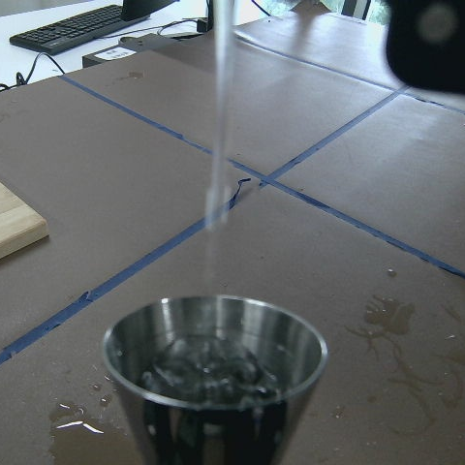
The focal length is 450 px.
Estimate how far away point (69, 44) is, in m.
1.11
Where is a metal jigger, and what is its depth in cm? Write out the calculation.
Position in the image: (177, 431)
Opposite edges: (114, 380), (317, 380)
Size in pixels = 317 - 114 = 203 px
Real size ≈ 4.4 cm
Depth = focal length × real size / size in pixels = 450 × 4.4 / 203 = 9.8 cm
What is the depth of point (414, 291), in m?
0.39
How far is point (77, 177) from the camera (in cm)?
49.8
